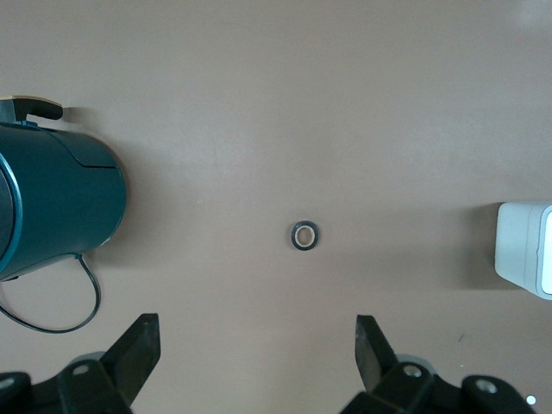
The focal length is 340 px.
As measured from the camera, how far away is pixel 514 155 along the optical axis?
1.983 feet

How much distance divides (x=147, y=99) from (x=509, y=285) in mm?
760

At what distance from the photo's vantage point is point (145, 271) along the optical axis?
0.644m

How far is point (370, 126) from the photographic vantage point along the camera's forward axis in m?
0.607

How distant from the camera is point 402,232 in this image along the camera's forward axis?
0.622 metres

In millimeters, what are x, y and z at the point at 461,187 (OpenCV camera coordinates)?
(336, -43, 612)

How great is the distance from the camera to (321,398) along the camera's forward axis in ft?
2.152

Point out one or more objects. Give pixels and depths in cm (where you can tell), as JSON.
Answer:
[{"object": "dark teal drum", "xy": [53, 208], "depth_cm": 43.5}, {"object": "black tape ring", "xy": [304, 235]}]

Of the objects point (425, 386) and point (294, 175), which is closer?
point (425, 386)

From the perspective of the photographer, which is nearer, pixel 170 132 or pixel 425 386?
pixel 425 386

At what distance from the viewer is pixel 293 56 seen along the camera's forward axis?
0.600 meters

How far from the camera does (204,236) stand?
63.5 cm

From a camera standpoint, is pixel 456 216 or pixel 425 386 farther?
pixel 456 216

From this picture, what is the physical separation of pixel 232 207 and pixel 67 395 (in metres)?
0.539

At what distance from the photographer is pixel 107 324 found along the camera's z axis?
65.6 centimetres

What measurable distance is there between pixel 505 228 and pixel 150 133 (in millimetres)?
662

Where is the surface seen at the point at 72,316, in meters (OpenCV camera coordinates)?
(-0.407, 0.210, 0.656)

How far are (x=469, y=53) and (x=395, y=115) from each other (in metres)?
0.169
